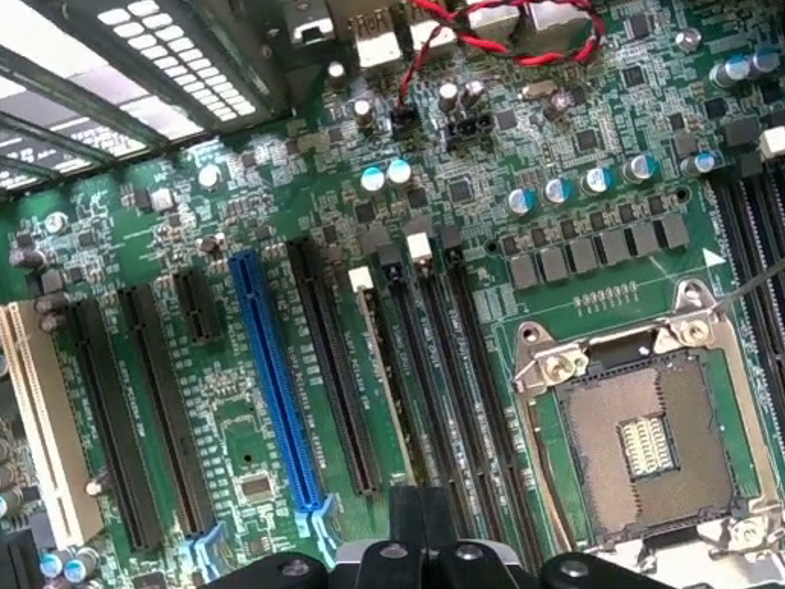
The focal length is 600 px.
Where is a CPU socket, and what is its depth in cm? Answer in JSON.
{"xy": [647, 442], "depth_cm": 20.4}
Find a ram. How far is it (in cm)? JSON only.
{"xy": [385, 367], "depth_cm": 20.5}
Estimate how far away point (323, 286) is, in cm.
20.1
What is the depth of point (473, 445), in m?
0.203
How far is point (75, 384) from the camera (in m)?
0.215
